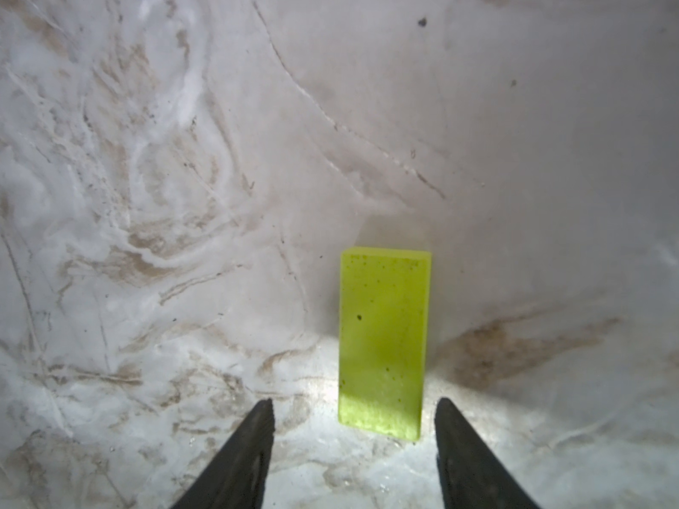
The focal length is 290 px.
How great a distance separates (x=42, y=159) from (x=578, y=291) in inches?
10.10

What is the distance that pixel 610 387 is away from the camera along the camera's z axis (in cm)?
8.7

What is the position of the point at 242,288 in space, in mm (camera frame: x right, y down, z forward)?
(-43, 14, 131)

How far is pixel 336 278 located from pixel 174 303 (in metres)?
0.09

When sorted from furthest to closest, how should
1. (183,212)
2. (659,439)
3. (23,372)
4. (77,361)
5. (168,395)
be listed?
(23,372), (77,361), (168,395), (183,212), (659,439)

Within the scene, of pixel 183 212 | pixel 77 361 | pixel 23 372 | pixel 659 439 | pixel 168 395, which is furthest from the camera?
pixel 23 372

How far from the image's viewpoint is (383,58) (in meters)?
0.10

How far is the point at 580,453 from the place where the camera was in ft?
0.30

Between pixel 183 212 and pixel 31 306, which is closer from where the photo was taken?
pixel 183 212

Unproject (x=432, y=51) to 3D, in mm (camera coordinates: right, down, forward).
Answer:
(31, -62, 92)

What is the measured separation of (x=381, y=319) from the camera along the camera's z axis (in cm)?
9.1

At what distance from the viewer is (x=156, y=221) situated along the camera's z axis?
143mm

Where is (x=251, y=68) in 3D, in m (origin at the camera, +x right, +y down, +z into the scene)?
(-0.034, -0.068, 0.115)

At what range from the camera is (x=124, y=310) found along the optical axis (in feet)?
0.52

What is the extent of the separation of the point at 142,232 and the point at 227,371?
0.249 feet

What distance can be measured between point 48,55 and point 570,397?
10.63 inches

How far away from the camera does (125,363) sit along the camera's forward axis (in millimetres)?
165

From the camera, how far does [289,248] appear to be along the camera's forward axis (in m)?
0.12

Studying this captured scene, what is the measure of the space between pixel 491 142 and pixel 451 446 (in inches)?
3.37

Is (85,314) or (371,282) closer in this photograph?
(371,282)

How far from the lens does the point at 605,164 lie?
0.08 metres

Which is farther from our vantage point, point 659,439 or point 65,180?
point 65,180

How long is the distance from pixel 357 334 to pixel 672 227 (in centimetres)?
9.6
